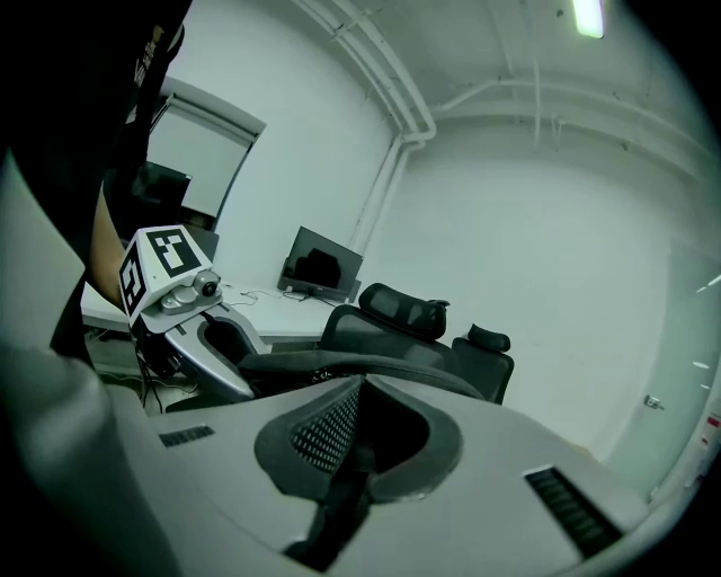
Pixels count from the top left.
Q1. Give me the difference in range between the surface at (406, 295) and the surface at (379, 349), the first being farther.
A. 24.5 cm
B. 14.0 cm
A1. B

Q2. Which one is more distant from the lens: the surface at (361, 328) or the surface at (498, 309)?
A. the surface at (361, 328)
B. the surface at (498, 309)
A2. B

Q3. Quick one: depth of the surface at (473, 219)?
A. 638.6 cm
B. 63.8 cm
C. 137.4 cm
D. 296.2 cm
A3. C

Q4. Along the viewing direction, how far away is the surface at (321, 240)?
A. 113.0 cm
B. 177.4 cm
A4. A

Q5. depth of the surface at (248, 263)
A. 621.4 cm
B. 102.5 cm
C. 340.8 cm
D. 186.9 cm
A5. B

Q6. Using depth, how far is the surface at (498, 309) from the surface at (361, 328)?
A. 432.5 cm
B. 121.3 cm
C. 229.0 cm
D. 816.7 cm
A6. B

Q7. What distance is there between the surface at (379, 349) and the surface at (406, 295)?
A. 6.4 cm
B. 13.3 cm
C. 27.6 cm
A7. C

Q8. Distance, the surface at (473, 219) to the surface at (248, 263)?
A. 96.2 cm
B. 191.9 cm
A8. B

